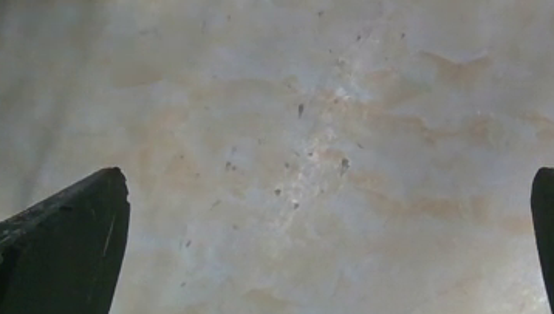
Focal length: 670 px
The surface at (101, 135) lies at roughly 32 cm from the camera.
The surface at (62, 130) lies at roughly 32 cm from the camera.
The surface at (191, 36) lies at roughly 30 cm from the camera.
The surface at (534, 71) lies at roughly 25 cm from the camera.
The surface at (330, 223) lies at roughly 29 cm from the camera.
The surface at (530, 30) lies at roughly 25 cm from the camera.
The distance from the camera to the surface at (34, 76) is 33 cm.
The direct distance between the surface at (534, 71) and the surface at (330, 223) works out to 10 cm.
